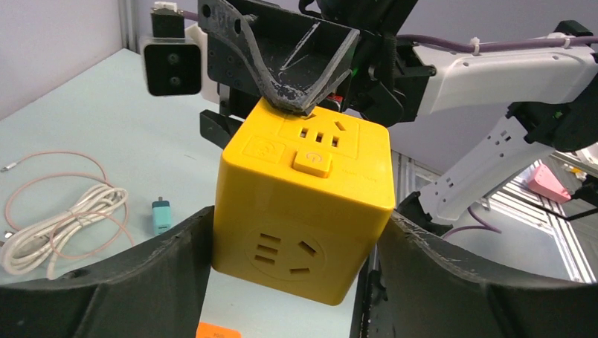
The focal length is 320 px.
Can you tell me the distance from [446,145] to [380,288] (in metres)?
0.44

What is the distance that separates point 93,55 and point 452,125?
0.86m

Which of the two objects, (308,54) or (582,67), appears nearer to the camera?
(308,54)

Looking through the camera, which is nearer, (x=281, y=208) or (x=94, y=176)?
(x=281, y=208)

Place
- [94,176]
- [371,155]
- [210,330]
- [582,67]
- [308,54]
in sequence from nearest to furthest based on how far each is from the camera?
[371,155]
[308,54]
[582,67]
[210,330]
[94,176]

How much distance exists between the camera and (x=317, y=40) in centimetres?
18.1

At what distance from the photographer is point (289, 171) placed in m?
0.10

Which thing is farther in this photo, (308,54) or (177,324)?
(308,54)

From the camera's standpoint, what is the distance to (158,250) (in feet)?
0.30

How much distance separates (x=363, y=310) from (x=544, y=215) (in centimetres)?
69.5

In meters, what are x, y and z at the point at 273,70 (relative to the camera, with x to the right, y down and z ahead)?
(-0.012, -0.047, 0.153)

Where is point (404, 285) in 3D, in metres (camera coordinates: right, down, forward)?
(0.035, 0.038, 0.104)

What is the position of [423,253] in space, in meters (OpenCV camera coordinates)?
(0.034, 0.023, 0.087)

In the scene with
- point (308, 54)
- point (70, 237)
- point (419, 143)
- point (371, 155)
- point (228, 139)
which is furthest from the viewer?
point (419, 143)

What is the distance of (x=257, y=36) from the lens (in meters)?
0.19

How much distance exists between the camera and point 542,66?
1.033ft

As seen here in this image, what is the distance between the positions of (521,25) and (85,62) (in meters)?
0.92

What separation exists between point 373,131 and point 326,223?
50 mm

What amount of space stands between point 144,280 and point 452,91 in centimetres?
32.0

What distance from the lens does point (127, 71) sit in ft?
2.48

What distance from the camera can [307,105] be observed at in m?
0.13

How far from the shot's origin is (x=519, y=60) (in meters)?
0.31

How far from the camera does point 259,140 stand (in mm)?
113
